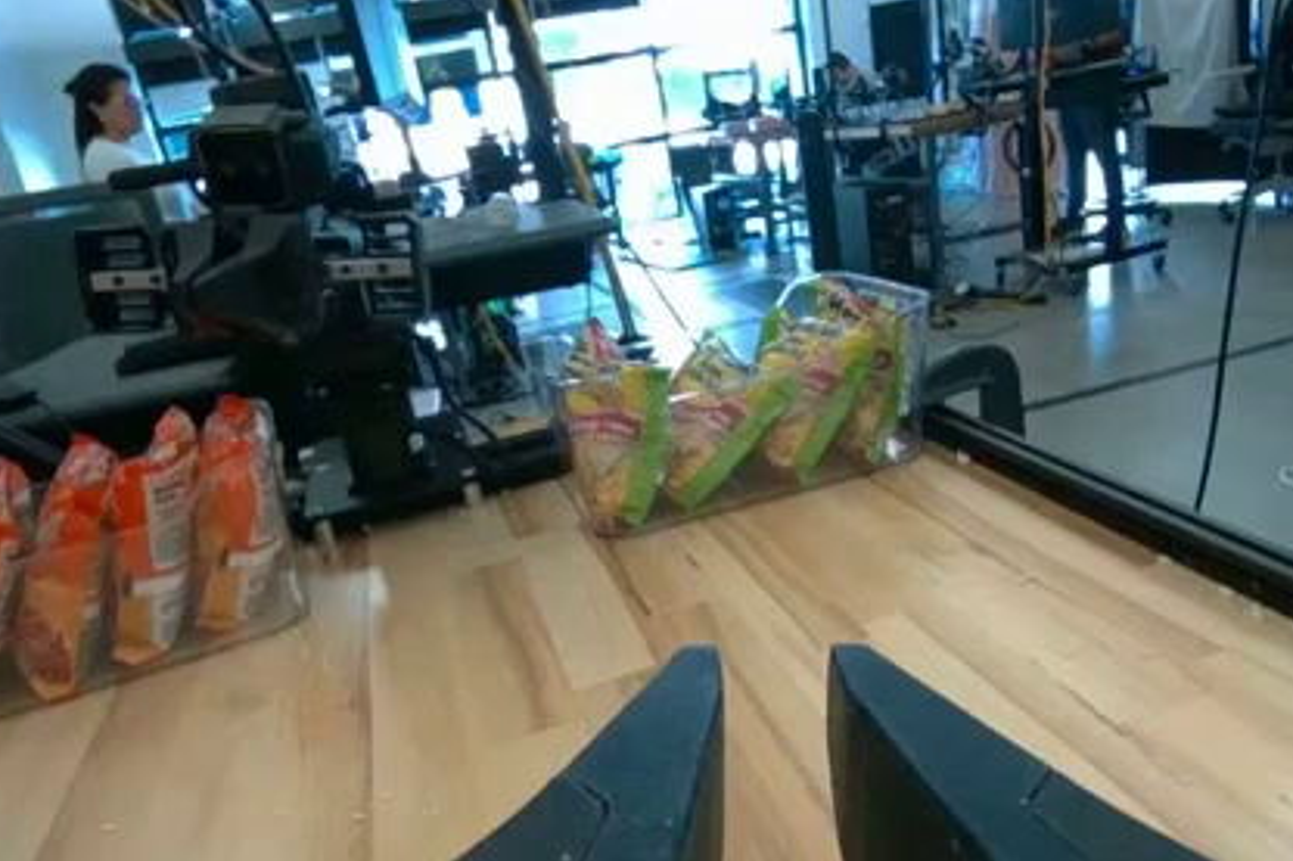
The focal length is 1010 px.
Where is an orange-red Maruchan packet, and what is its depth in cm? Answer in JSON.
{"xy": [57, 626], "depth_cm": 54.2}
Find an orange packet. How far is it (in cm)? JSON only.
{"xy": [237, 508], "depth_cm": 57.5}
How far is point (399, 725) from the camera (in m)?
0.472
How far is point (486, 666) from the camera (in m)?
0.511
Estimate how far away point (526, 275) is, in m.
1.080
